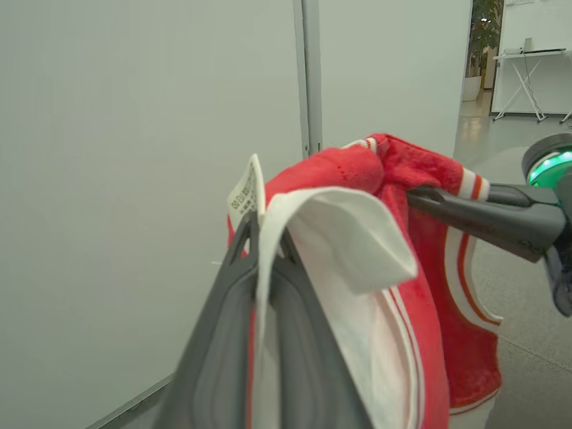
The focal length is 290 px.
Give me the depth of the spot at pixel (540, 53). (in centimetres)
Close to 308.0 cm.
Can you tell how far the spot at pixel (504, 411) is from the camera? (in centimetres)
It's 39.0 cm away.
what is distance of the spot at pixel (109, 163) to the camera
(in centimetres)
Somewhere near 44.7 cm.
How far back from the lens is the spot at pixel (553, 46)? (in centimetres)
Somewhere near 300.2 cm.
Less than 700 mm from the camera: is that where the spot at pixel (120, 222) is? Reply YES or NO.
YES.
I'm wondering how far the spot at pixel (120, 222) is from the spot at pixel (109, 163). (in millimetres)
roughly 107 mm
